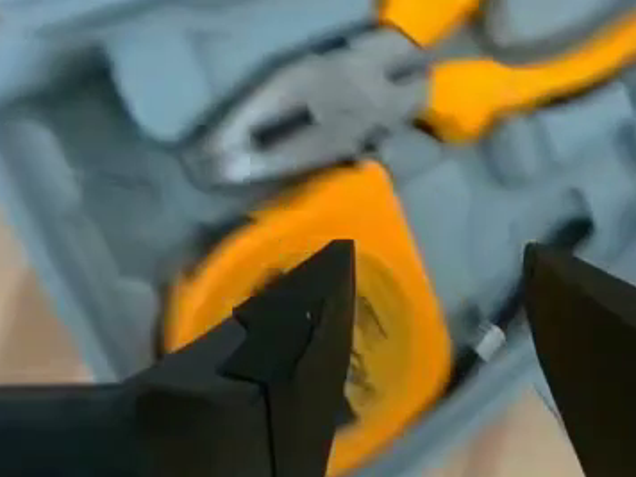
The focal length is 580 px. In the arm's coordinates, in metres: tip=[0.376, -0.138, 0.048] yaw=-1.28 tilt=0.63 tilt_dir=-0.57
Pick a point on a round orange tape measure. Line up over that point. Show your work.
Round orange tape measure: at (395, 308)
Where the gripper would land: (380, 252)
Gap right in the picture ≈ 0.004 m
Gap up in the picture ≈ -0.014 m
Picture right, in the arm's axes = (cos(yaw), sin(yaw)) = (cos(-1.28), sin(-1.28)) = (0.287, -0.958)
Picture up, in the arm's axes = (-sin(yaw), cos(yaw)) = (0.958, 0.287)
Move = gap right × picture right + gap up × picture up = 0.004 × (0.287, -0.958) + (-0.014) × (0.958, 0.287) = (-0.012, -0.008) m
New position = tip + move = (0.376, -0.138) + (-0.012, -0.008) = (0.364, -0.146) m
Distance to move = √((-0.012)² + (-0.008)²) = 0.014 m
Lined up already (within 0.02 m)? 0.014 < 0.02, so yes
